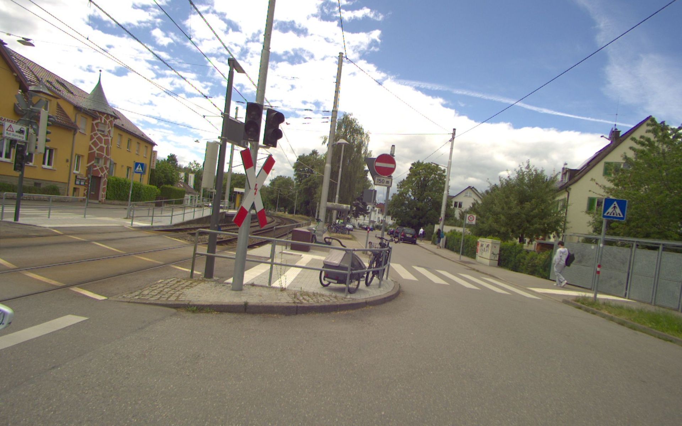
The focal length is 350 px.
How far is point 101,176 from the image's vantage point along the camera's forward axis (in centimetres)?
3284

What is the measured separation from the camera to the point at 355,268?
7.44 m

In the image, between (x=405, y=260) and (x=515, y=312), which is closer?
(x=515, y=312)

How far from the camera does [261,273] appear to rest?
317 inches

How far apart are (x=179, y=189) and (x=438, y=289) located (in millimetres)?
53448

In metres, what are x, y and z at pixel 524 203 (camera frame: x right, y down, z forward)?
(14.19, -1.43, 27.32)

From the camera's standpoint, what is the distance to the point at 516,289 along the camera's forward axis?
12.7 metres

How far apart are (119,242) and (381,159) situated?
8190mm

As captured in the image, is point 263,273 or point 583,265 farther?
point 583,265

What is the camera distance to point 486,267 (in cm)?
1951

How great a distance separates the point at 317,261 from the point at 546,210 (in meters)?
21.4

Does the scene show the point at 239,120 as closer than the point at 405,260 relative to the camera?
Yes

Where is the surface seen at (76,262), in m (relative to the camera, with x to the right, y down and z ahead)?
(-5.47, 0.78, 7.21)

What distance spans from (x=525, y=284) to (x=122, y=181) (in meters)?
38.4

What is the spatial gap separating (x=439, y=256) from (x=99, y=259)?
72.3 ft

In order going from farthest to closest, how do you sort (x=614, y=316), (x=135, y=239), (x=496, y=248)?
1. (x=496, y=248)
2. (x=135, y=239)
3. (x=614, y=316)

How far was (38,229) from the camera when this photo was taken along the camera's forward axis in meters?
11.0

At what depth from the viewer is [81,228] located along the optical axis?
1297 cm

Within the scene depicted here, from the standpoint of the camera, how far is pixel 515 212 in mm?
25986

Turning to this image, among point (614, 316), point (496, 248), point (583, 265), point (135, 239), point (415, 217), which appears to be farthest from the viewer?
point (415, 217)

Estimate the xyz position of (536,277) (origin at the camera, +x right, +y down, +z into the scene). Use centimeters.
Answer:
(950, 258, 1721)

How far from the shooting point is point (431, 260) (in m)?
20.7

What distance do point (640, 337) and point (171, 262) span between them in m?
10.6
